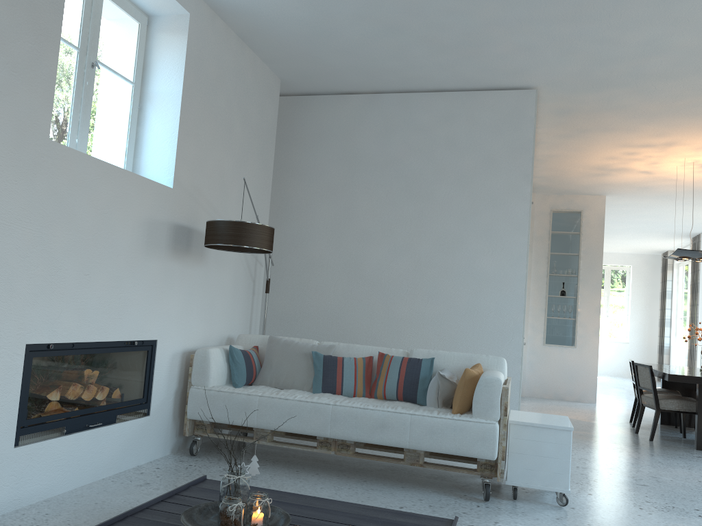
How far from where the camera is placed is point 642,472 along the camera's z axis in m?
4.80

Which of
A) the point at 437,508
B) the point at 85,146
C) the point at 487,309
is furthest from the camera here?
the point at 487,309

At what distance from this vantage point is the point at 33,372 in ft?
10.00

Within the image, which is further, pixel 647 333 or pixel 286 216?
pixel 647 333

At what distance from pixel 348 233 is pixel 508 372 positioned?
193cm

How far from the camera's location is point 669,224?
1150cm

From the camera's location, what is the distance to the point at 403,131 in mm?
5740

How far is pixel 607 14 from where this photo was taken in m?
4.12

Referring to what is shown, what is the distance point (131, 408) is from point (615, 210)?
30.4 ft

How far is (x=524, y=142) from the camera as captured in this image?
17.8ft

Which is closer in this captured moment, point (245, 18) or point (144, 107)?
point (144, 107)

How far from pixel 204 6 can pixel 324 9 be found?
87cm

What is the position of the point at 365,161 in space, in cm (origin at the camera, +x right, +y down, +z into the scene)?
(14, -104, 582)

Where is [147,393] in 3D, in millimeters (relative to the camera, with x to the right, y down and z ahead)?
(-1334, 804, 3976)

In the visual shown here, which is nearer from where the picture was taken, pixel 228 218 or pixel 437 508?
pixel 437 508

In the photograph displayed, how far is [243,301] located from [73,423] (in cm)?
209

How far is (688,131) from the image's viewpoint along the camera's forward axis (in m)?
6.32

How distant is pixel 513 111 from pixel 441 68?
81cm

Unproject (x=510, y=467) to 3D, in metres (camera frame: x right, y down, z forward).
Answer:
(0.99, 1.22, 3.77)

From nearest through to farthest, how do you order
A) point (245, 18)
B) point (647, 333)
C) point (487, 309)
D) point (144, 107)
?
1. point (144, 107)
2. point (245, 18)
3. point (487, 309)
4. point (647, 333)

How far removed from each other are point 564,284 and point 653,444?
12.4 ft

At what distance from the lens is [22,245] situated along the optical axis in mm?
2911

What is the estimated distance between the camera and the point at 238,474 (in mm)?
2418
